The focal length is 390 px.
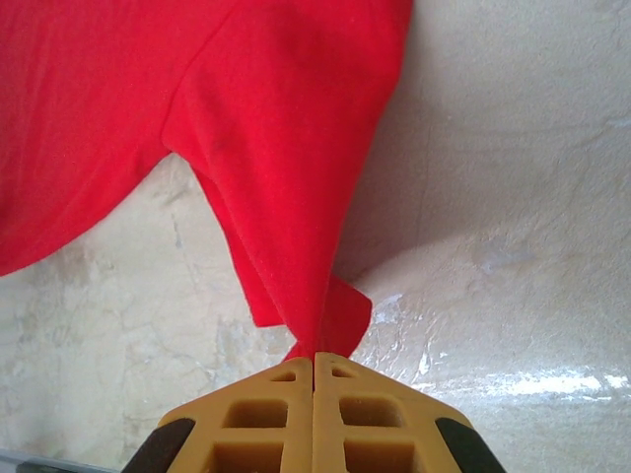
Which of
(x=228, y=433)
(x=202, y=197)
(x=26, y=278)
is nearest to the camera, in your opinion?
(x=228, y=433)

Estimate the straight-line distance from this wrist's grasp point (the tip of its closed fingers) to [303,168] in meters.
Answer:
0.094

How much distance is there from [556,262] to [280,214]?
10.7cm

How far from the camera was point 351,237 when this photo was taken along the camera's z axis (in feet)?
0.644

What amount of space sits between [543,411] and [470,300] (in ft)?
0.164

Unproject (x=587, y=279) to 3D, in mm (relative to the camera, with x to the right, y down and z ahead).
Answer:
(100, 16, 140)

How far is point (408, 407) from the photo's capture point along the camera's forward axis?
67 mm

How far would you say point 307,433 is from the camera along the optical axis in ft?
0.198

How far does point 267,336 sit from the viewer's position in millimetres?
235

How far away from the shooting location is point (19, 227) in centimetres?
42.5

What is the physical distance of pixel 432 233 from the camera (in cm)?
17.2

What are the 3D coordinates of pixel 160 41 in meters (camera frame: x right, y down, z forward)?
(-0.106, -0.133, 0.267)

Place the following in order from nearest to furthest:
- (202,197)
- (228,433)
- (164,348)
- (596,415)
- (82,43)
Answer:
(228,433) → (596,415) → (202,197) → (164,348) → (82,43)

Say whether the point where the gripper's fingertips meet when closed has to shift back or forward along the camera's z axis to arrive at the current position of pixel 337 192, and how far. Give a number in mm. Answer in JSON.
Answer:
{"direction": "forward", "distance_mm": 69}

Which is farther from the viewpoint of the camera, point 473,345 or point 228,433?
point 473,345

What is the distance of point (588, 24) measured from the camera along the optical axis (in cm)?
13.4

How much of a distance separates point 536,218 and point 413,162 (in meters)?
0.055

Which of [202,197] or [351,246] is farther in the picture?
[202,197]

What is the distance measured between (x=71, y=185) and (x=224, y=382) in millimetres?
239

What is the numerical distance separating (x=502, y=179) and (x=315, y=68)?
0.317 ft

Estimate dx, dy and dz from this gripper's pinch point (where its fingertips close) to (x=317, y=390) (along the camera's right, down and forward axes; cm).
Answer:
(0.0, -0.4, -2.1)

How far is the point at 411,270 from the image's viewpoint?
17.9 cm

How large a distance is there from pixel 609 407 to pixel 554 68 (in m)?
0.125

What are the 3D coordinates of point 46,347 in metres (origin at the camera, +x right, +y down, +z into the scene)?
(-0.302, 0.128, 0.436)

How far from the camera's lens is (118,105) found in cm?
30.4

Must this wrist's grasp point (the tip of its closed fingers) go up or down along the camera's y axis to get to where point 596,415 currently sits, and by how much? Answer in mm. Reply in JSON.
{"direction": "down", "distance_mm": 33}
